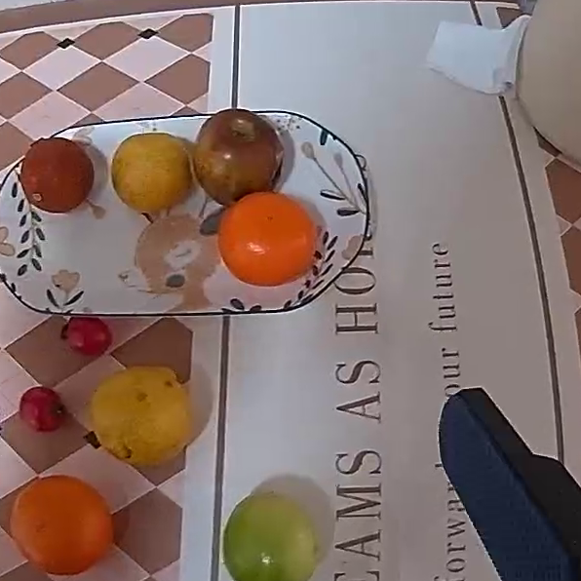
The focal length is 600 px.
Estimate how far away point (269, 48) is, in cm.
51.3
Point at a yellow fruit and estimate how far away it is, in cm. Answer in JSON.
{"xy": [138, 415], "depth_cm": 32.9}
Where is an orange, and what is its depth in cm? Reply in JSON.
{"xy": [265, 237], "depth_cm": 36.9}
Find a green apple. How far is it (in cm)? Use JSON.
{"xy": [270, 542], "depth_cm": 29.8}
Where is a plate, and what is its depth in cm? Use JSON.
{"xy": [340, 191], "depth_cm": 42.0}
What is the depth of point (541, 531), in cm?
6.9
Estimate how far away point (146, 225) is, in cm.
44.1
